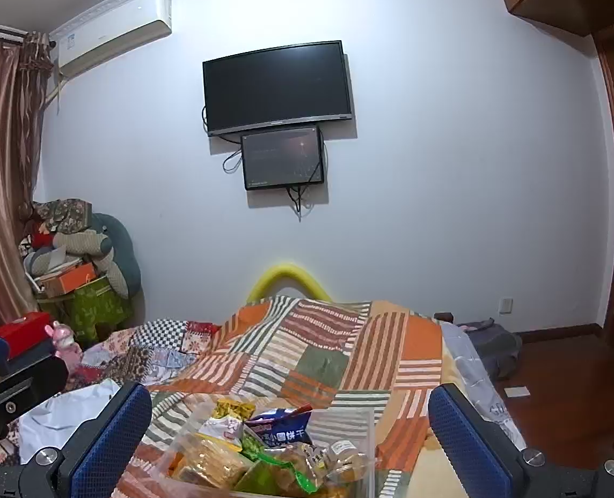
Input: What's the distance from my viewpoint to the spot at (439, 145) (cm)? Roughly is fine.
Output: 153 cm
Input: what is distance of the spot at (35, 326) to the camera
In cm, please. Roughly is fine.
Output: 91 cm
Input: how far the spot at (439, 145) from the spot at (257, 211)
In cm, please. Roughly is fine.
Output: 99 cm
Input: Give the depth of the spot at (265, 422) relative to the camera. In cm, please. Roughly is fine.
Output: 36 cm
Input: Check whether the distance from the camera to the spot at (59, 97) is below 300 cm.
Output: Yep
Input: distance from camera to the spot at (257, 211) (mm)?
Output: 1684 mm
